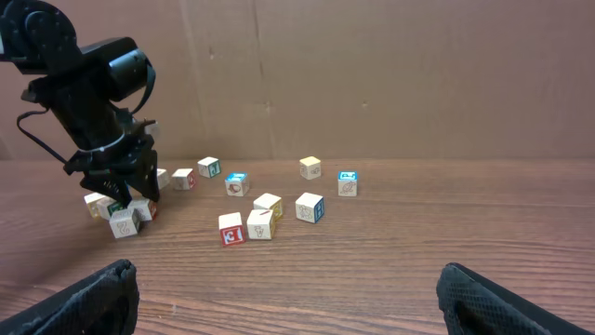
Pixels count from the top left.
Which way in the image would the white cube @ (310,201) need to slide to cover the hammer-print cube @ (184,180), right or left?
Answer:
left
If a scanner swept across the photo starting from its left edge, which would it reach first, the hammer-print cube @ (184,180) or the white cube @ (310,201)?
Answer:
the hammer-print cube
